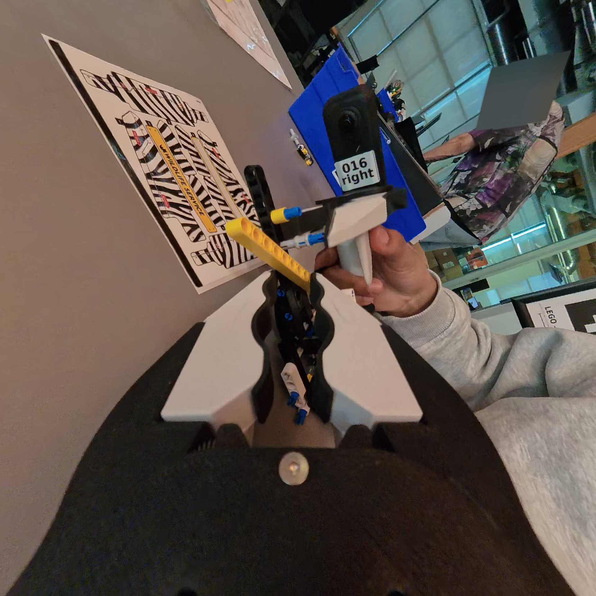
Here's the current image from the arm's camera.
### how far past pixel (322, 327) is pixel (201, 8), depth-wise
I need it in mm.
Pixel (201, 8) is farther by 173 mm.

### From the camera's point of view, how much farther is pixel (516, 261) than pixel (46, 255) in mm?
Pixel (516, 261) sits 3128 mm further back.

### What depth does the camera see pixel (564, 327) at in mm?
It's about 607 mm away.

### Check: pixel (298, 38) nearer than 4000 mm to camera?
yes

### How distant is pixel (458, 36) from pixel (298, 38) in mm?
My estimate is 5362 mm.

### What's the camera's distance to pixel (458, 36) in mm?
That's 4896 mm.

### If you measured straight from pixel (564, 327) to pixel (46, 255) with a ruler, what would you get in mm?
roughly 906 mm

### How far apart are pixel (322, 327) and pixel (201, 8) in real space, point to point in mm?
I'd say 397 mm.

